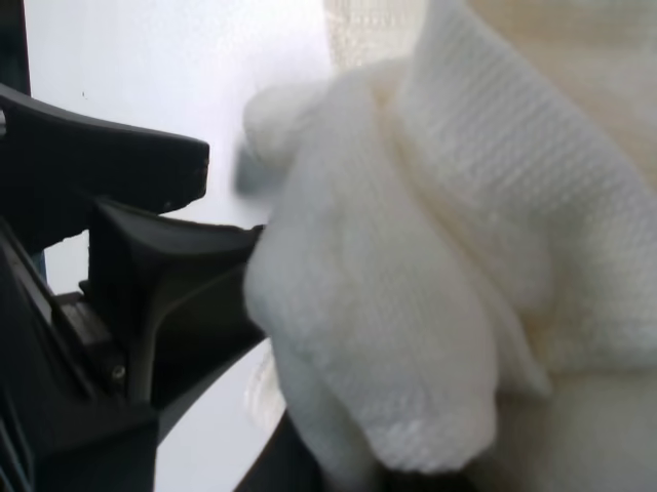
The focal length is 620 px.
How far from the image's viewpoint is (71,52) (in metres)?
0.30

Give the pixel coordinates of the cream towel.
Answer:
(430, 277)

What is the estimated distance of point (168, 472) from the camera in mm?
316
